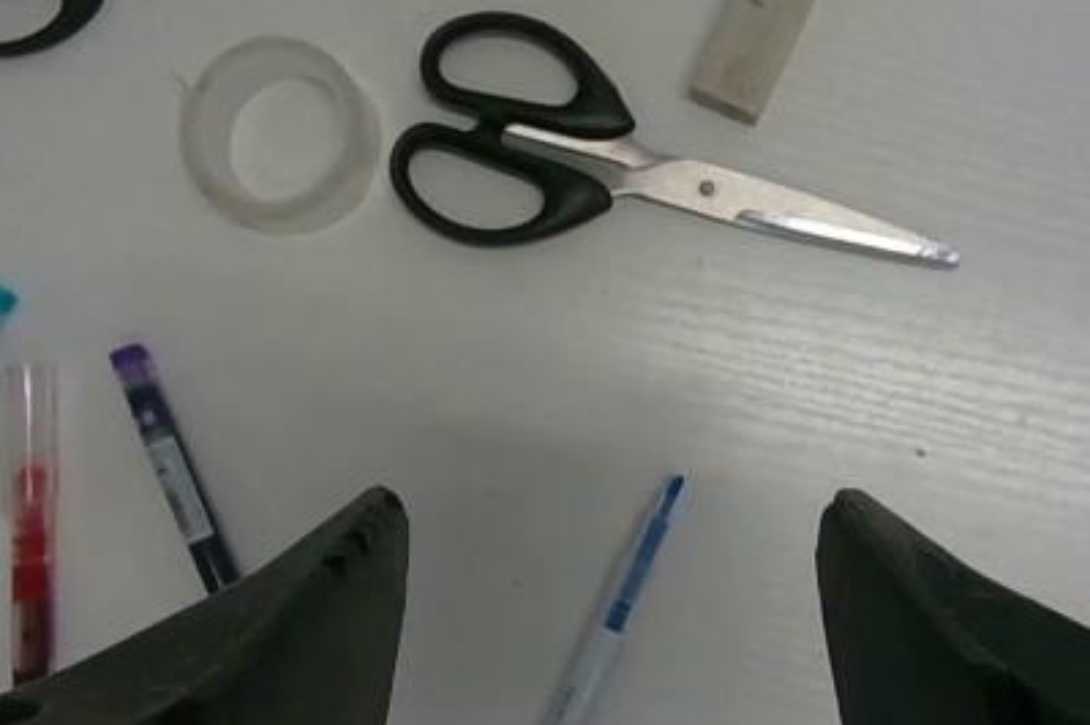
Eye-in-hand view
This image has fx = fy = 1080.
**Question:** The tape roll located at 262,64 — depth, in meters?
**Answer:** around 0.289 m

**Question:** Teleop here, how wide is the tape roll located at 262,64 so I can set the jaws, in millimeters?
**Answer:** around 53 mm

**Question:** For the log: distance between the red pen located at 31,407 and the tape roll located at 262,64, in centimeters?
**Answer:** around 11.5 cm

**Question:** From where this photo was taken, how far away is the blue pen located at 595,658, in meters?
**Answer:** around 0.289 m

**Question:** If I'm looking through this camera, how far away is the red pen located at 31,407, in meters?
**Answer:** around 0.296 m

